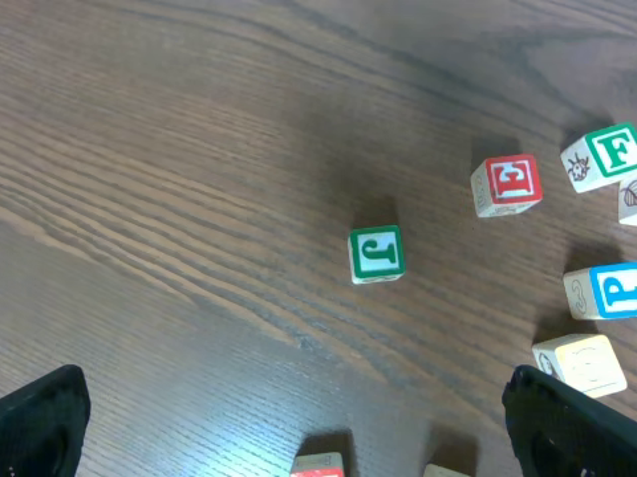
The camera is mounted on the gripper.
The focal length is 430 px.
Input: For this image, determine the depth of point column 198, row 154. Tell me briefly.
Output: Point column 198, row 154 sits 312 mm from the camera.
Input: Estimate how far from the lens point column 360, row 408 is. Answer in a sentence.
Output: In camera coordinates, point column 360, row 408 has a depth of 273 mm.
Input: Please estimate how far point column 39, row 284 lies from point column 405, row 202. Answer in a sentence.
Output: Going straight from point column 39, row 284 to point column 405, row 202 covers 266 mm.
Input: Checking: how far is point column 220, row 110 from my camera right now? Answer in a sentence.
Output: Point column 220, row 110 has a depth from the camera of 319 mm.
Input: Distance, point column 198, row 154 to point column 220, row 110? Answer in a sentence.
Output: The segment joining point column 198, row 154 and point column 220, row 110 has a length of 38 mm.
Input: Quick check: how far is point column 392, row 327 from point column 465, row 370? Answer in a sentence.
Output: A string stretched from point column 392, row 327 to point column 465, row 370 would measure 51 mm.
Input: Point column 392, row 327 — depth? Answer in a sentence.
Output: Along the camera's viewing axis, point column 392, row 327 is 282 mm out.
